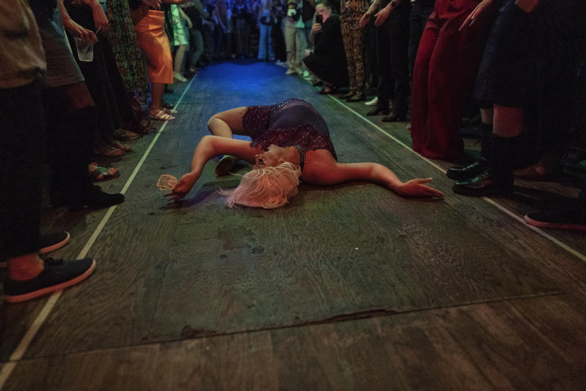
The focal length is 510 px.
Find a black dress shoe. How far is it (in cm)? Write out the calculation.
Position in the image: (85, 198)
Opposite edges: (50, 199), (123, 198)
Apparent span = sqrt((123 - 50)**2 + (199 - 198)**2) = 73 px
Physical span ~ 27.8 cm
Depth = focal length * physical span / apparent span = 510 * 27.8 / 73 = 194.2 cm
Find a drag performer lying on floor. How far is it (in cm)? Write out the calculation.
Position in the image: (283, 155)
Opposite edges: (198, 145), (442, 194)
Apparent span = sqrt((442 - 198)**2 + (194 - 145)**2) = 249 px
Physical span ~ 100.6 cm
Depth = focal length * physical span / apparent span = 510 * 100.6 / 249 = 206.0 cm
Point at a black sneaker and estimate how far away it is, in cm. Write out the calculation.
Position in the image: (50, 280)
Opposite edges: (5, 295), (95, 263)
Apparent span = sqrt((95 - 5)**2 + (295 - 263)**2) = 96 px
Physical span ~ 27.7 cm
Depth = focal length * physical span / apparent span = 510 * 27.7 / 96 = 147.2 cm
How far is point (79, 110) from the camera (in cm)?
185.9
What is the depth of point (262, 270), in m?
1.531
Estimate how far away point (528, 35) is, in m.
1.821
